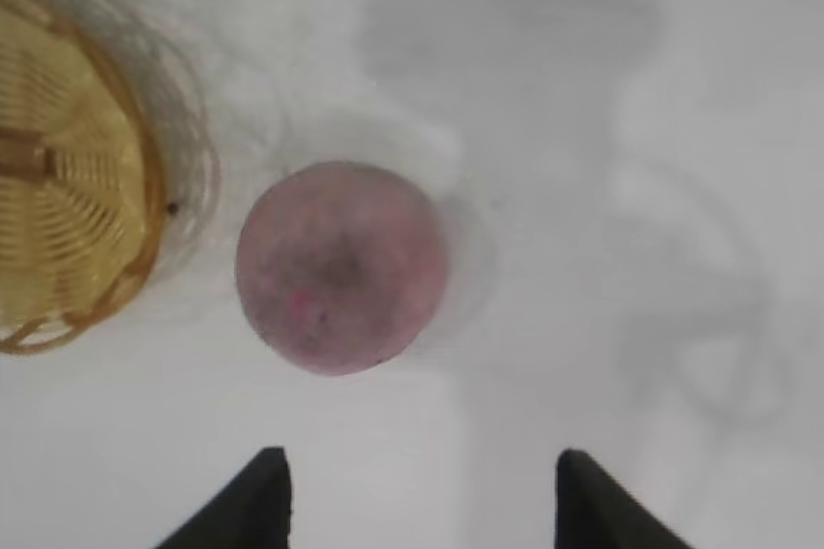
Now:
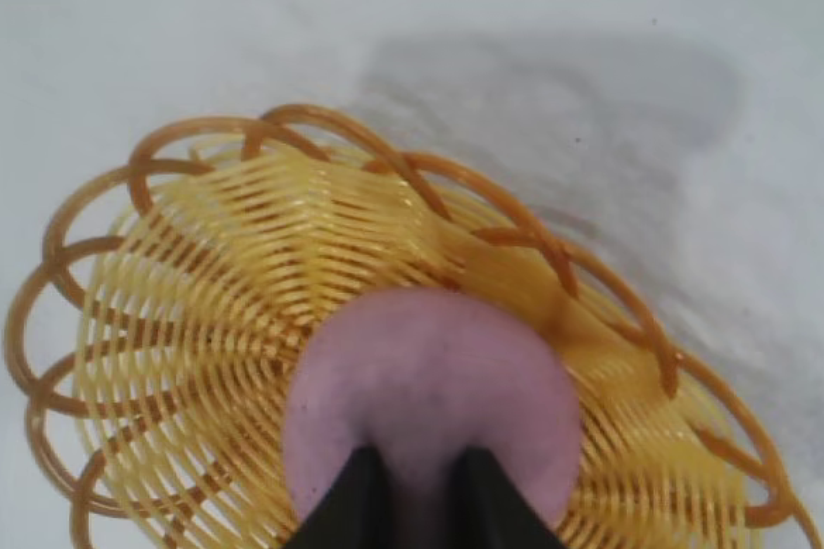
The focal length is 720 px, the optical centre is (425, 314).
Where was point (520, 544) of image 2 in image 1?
on the gripper
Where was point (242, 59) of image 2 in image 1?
out of view
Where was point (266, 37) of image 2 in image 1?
out of view
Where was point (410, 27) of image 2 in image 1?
out of view
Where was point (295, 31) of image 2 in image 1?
out of view
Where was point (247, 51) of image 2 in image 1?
out of view
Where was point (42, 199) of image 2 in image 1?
out of view
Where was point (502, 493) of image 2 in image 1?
on the gripper
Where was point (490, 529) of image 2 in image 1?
on the gripper
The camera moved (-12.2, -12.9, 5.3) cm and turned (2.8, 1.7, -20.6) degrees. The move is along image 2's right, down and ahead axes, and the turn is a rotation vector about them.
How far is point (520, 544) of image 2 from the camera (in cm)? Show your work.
Same point in image 1: it moves with the camera, so can't triangulate
Depth ≈ 9.0 cm
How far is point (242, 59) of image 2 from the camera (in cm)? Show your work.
Same point in image 1: out of view, so can't triangulate
Depth ≈ 17.6 cm
